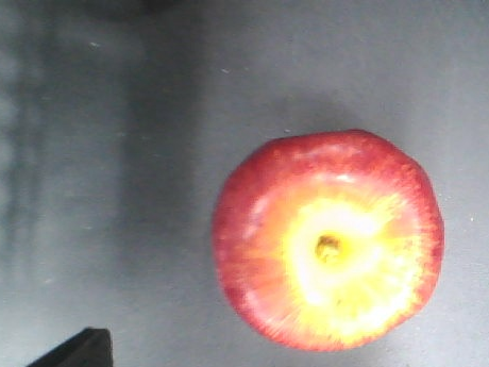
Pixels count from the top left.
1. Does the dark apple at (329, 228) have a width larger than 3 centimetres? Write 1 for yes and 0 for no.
1
